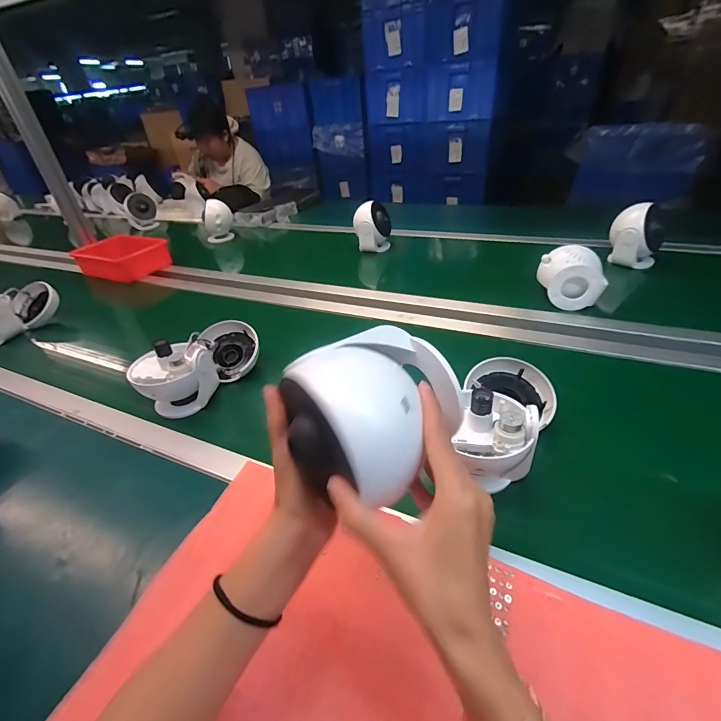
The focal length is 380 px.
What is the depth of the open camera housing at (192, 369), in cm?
65.2
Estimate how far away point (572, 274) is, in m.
0.73
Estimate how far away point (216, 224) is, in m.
1.33
